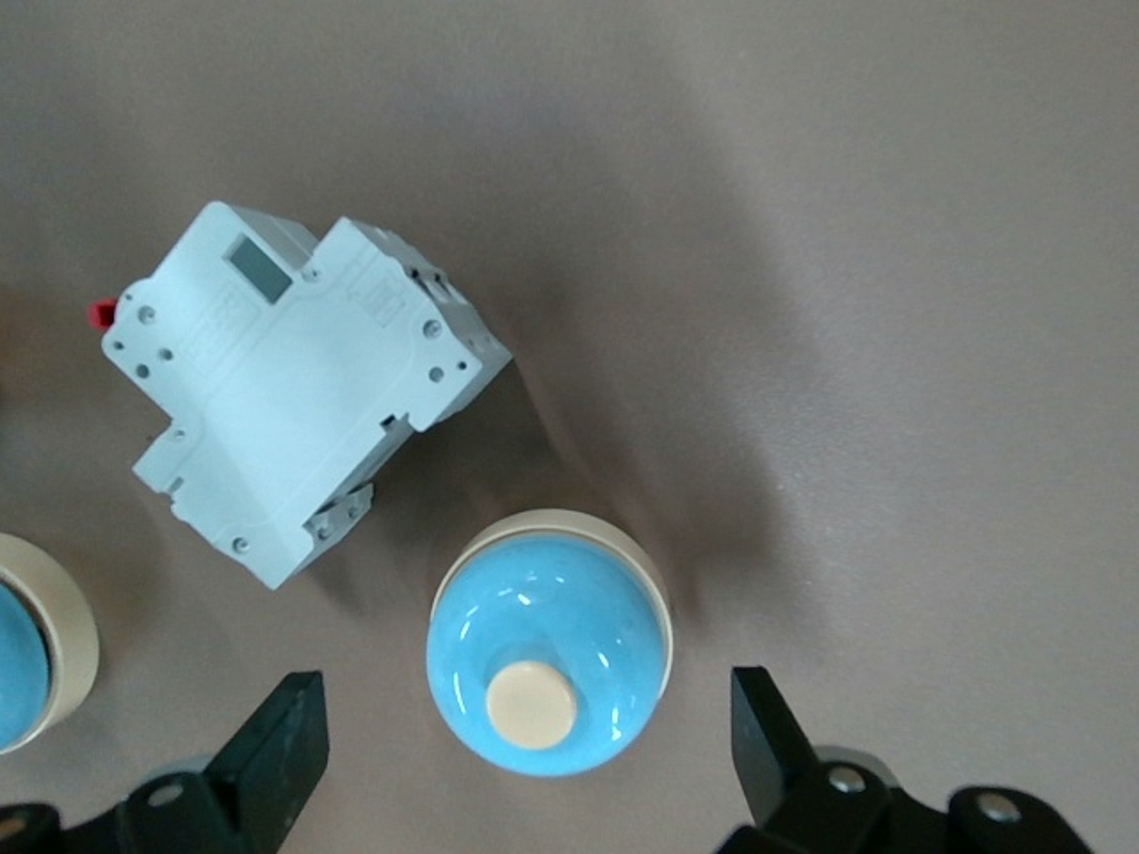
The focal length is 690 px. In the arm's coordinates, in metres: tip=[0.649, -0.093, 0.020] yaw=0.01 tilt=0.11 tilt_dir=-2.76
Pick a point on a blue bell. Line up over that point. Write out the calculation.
Blue bell: pixel (547, 644)
Spot straight below the gripper: (528, 680)
Error right in the picture ≈ 0.006 m
Error up in the picture ≈ 0.015 m
Picture right, in the arm's axes = (cos(yaw), sin(yaw)) = (cos(0.01), sin(0.01)) = (1.000, 0.010)
Picture up, in the arm's axes = (-sin(yaw), cos(yaw)) = (-0.010, 1.000)
Move = error right × picture right + error up × picture up = 0.006 × (1.000, 0.010) + 0.015 × (-0.010, 1.000) = (0.006, 0.015) m
Target = tip + move = (0.649, -0.093) + (0.006, 0.015) = (0.655, -0.078) m
Distance to move = √(0.006² + 0.015²) = 0.016 m
Lined up before the move (within 0.02 m)? 0.016 < 0.02, so yes
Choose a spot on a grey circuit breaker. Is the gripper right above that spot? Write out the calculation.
Grey circuit breaker: pixel (296, 401)
Spot straight below the gripper: (528, 680)
Error right in the picture ≈ -0.047 m
Error up in the picture ≈ 0.068 m
Picture right, in the arm's axes = (cos(yaw), sin(yaw)) = (cos(0.01), sin(0.01)) = (1.000, 0.010)
Picture up, in the arm's axes = (-sin(yaw), cos(yaw)) = (-0.010, 1.000)
Move = error right × picture right + error up × picture up = -0.047 × (1.000, 0.010) + 0.068 × (-0.010, 1.000) = (-0.048, 0.068) m
Target = tip + move = (0.649, -0.093) + (-0.048, 0.068) = (0.601, -0.025) m
Distance to move = √((-0.048)² + 0.068²) = 0.083 m
Lined up (within 0.02 m)? 0.083 ≥ 0.02, so no
